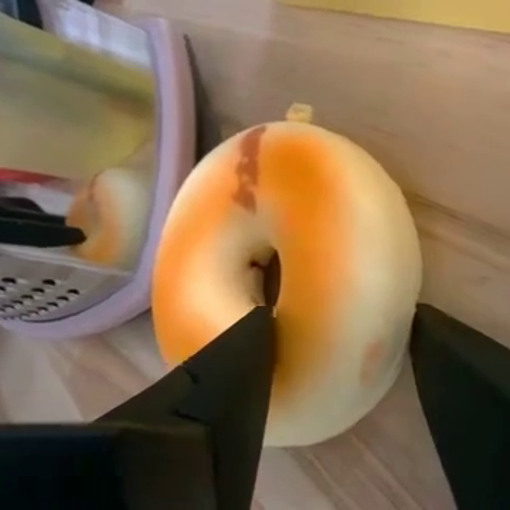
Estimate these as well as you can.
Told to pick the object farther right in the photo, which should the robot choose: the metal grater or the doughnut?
the doughnut
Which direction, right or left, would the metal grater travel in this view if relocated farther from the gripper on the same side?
left
